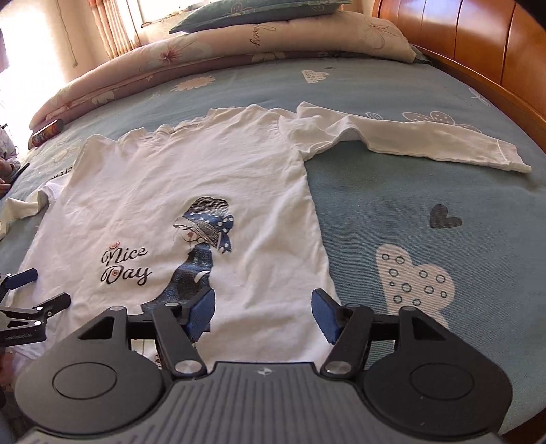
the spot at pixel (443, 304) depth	6.6 inches
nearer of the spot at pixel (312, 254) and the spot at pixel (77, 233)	the spot at pixel (312, 254)
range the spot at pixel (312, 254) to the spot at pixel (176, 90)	29.1 inches
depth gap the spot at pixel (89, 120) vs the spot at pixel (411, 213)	20.1 inches
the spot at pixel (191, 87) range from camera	26.4 inches
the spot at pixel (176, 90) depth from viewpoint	26.9 inches
